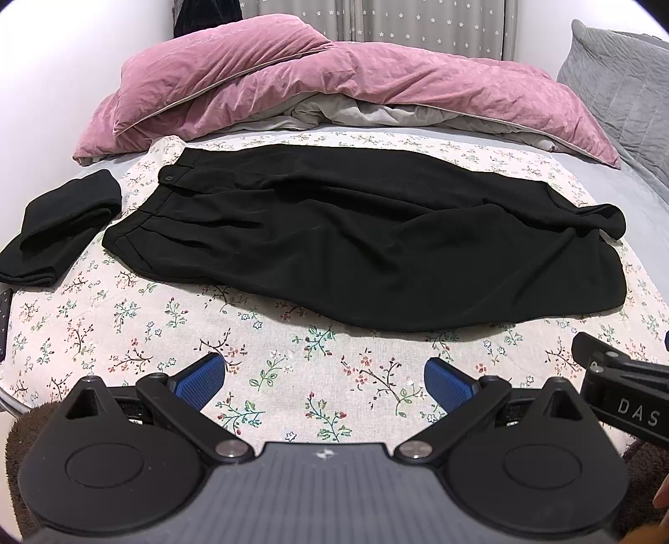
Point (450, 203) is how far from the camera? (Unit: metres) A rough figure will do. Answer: 0.41 metres
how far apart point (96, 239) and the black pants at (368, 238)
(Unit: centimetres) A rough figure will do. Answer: 47 centimetres
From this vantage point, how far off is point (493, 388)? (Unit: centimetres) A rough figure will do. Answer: 9 centimetres
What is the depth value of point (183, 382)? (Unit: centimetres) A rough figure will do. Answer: 10 centimetres
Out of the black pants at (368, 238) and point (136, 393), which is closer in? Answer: Point (136, 393)
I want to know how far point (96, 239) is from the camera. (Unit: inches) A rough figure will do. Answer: 17 inches
